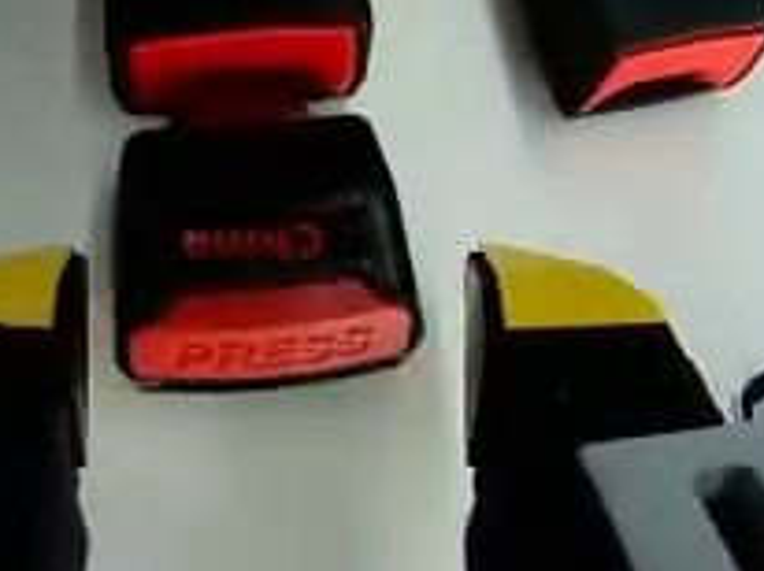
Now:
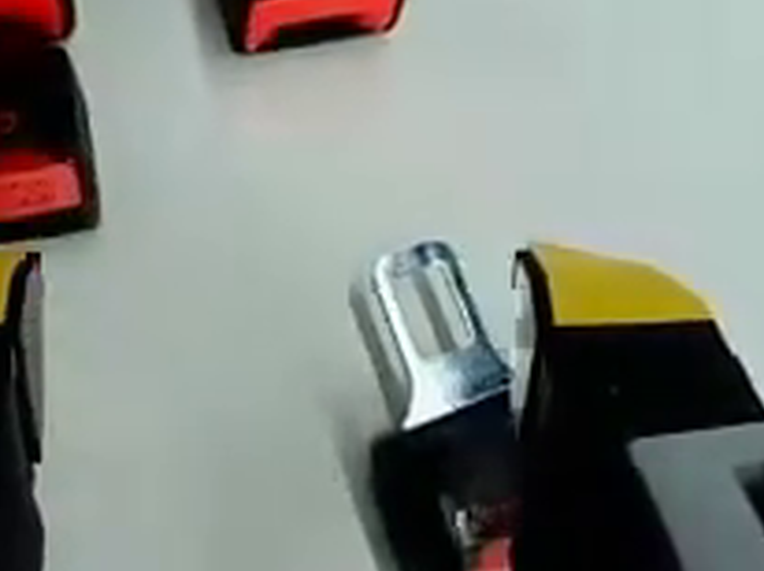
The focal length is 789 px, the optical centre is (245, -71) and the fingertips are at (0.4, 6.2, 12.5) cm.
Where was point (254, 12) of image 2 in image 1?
[609, 72]
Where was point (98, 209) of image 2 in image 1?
[415, 345]
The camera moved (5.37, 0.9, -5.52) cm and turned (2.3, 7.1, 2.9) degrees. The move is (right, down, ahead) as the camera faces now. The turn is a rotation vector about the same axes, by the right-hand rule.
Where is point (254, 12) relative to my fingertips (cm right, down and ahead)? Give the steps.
Same point in image 1: (609, 72)
Lens distortion: too large to triangulate
Estimated depth ≈ 20.6 cm
Right of the camera = (x - centre x) * depth / focal length = (254 - 245) * 20.6 / 789 = 0.2 cm
Down from the camera = (y - centre y) * depth / focal length = (12 - (-71)) * 20.6 / 789 = 2.2 cm
Offset = (right, down, depth) - fingertips = (0.2, 2.2, 20.6) - (0.4, 6.2, 12.5) = (-0.2, -4.0, 8.1) cm
Between the fingers? no
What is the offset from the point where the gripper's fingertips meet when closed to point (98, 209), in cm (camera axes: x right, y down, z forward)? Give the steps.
Same point in image 1: (415, 345)
Lens distortion: too large to triangulate
Estimated depth ≈ 18.1 cm
Right of the camera ≈ -3.6 cm
Down from the camera ≈ 6.8 cm
Offset = (right, down, depth) - fingertips = (-3.6, 6.8, 18.1) - (0.4, 6.2, 12.5) = (-4.0, 0.6, 5.6) cm
Between the fingers? no
